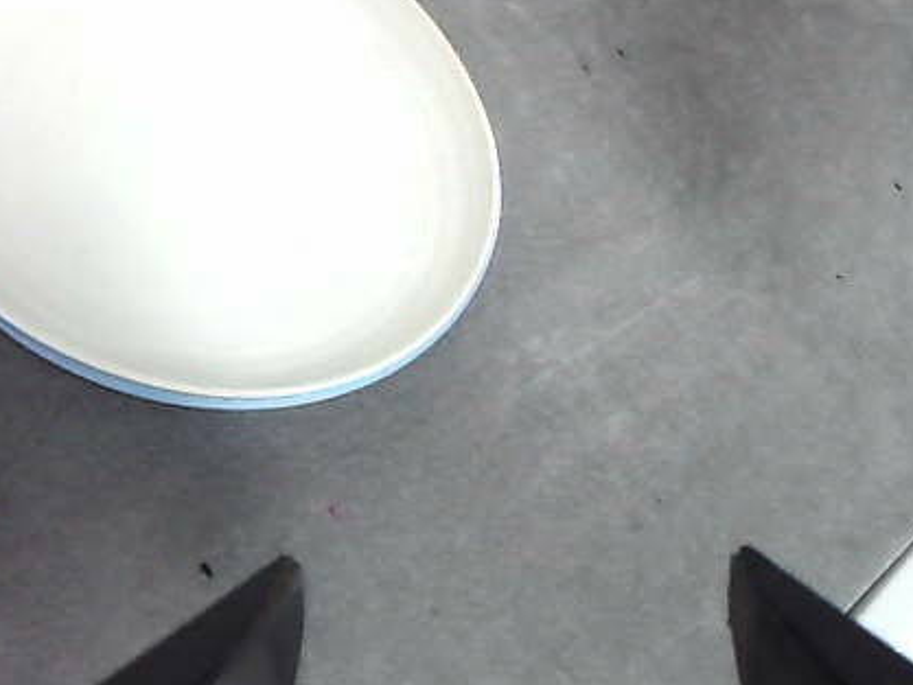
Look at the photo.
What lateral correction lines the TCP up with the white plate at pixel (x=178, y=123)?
About 12.3 cm left, I think.
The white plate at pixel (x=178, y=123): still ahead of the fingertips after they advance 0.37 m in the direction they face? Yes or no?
no
